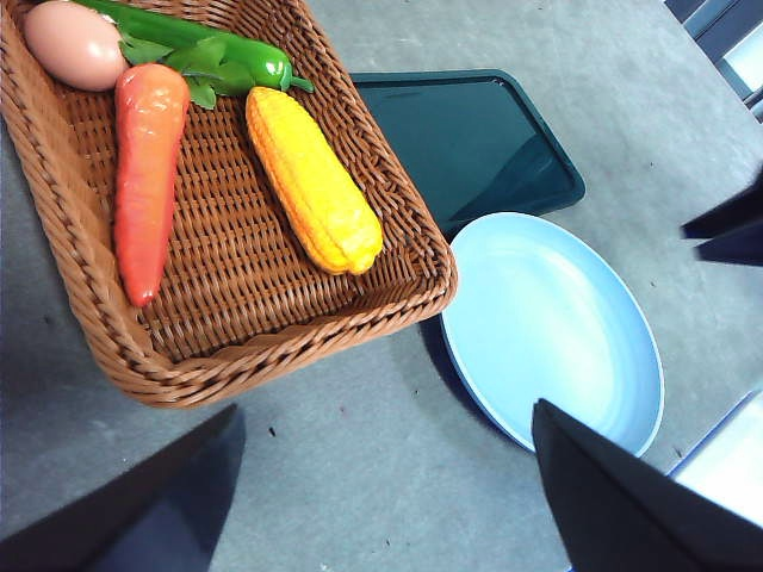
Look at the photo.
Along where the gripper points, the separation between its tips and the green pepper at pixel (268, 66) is 273 mm.
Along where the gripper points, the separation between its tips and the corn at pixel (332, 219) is 196 mm.
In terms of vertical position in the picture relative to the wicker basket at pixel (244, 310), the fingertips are further down.
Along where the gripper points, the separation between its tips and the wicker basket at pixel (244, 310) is 175 mm.
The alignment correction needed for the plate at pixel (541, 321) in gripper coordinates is 118 mm right and 104 mm down.
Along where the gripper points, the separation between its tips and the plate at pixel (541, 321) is 285 mm.
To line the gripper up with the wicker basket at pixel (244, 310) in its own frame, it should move 83 mm left and 48 mm down.
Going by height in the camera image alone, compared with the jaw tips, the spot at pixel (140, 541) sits lower.
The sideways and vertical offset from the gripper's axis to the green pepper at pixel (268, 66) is 80 mm left and 82 mm up.
